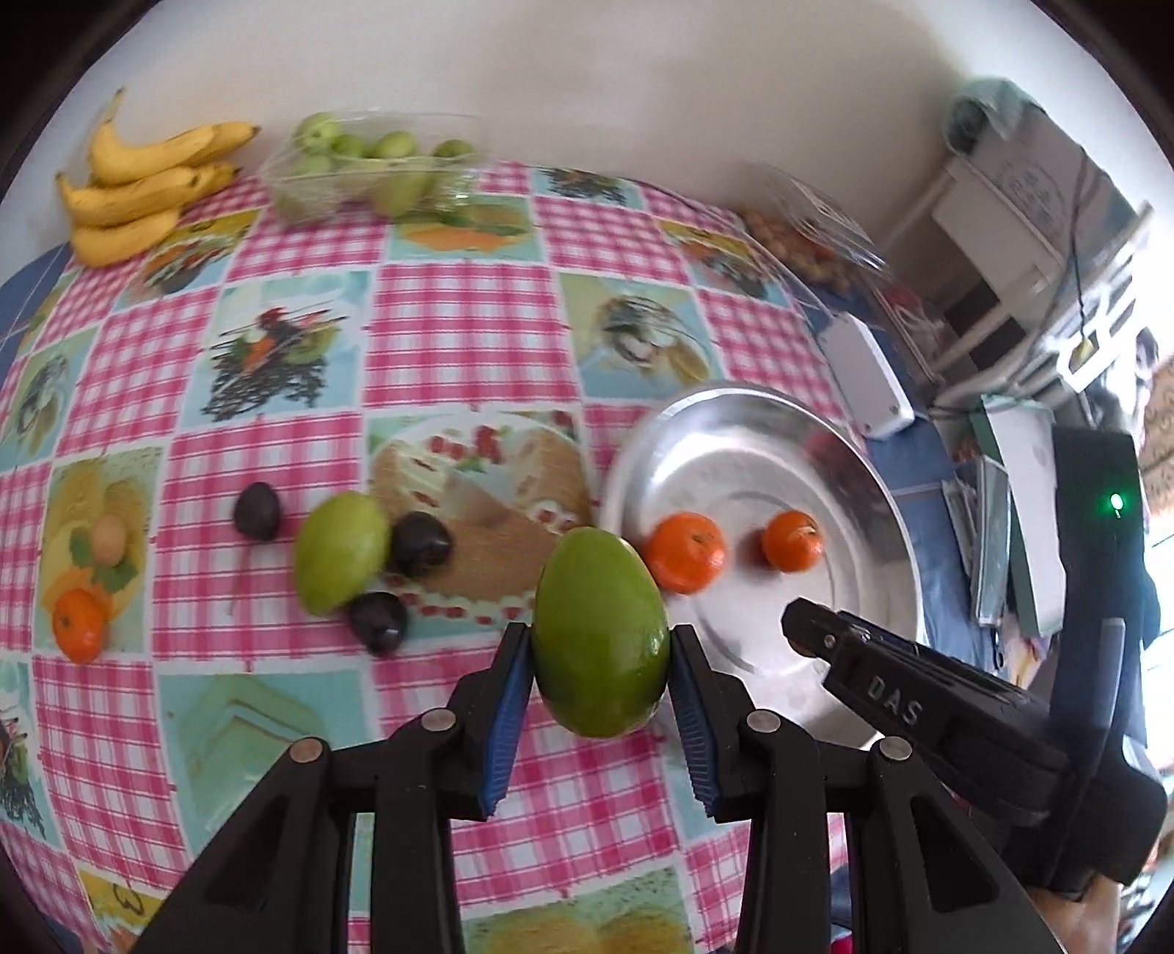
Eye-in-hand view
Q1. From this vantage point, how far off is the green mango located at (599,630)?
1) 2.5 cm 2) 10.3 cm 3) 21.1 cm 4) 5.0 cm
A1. 2

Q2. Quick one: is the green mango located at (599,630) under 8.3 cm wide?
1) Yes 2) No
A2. 1

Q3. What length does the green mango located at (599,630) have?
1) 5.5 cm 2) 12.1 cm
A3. 1

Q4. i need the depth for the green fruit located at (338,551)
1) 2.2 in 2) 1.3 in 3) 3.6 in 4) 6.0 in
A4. 4

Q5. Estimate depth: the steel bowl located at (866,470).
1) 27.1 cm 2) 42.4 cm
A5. 1

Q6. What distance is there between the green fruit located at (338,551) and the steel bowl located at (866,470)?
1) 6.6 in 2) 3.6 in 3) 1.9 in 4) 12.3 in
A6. 4

